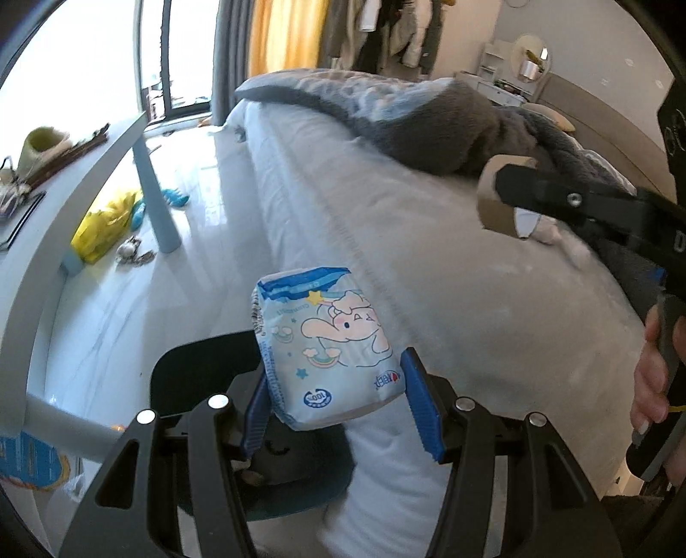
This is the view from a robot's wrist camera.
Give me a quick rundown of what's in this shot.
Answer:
A gripper is holding a small printed pack above a dark open bin on a shiny pale floor. A bed with a light sheet and a bunched-up grey blanket takes up the right side, with another gripper arm and someone's hand at the edge. Clothes and a yellow curtain are in the background.
Quick sanity check: the small tissue pack at [328, 347] more than 7 inches out from the camera? Answer yes or no.
Answer:
no
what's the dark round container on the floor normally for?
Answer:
Holding trash
Estimate the camera's range to point [283, 62]. Reply in plain English.
Answer:
Close to 46.1 inches.
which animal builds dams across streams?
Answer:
The beaver
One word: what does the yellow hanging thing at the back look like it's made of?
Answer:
Fabric
